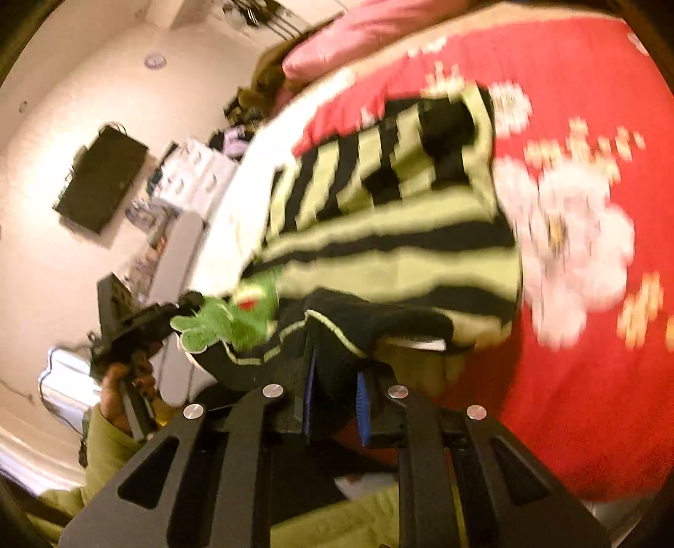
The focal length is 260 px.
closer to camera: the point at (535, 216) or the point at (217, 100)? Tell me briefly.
Going with the point at (535, 216).
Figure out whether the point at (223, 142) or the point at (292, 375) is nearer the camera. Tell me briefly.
Pretty sure it's the point at (292, 375).
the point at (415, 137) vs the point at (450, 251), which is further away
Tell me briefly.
Probably the point at (415, 137).
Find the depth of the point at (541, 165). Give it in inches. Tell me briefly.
Its depth is about 6.4 inches.
